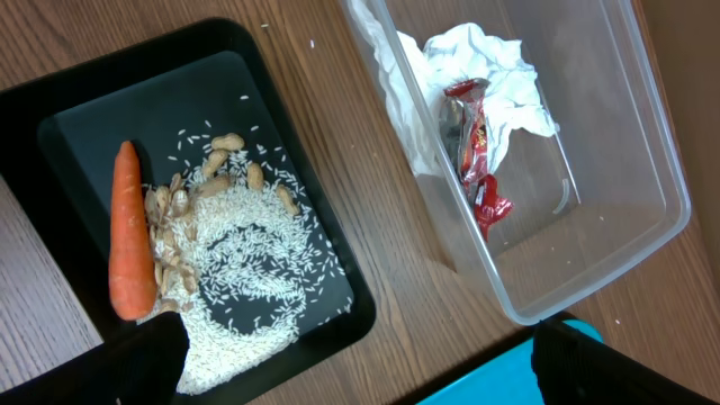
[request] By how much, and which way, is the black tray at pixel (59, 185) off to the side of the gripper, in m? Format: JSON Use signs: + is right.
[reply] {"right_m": -0.229}
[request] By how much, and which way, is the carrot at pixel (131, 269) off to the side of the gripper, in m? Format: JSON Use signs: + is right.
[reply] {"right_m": -0.170}
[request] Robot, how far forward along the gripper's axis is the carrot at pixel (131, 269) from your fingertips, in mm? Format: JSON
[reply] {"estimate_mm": 148}
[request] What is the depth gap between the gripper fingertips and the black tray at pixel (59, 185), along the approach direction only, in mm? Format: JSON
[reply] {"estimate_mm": 181}
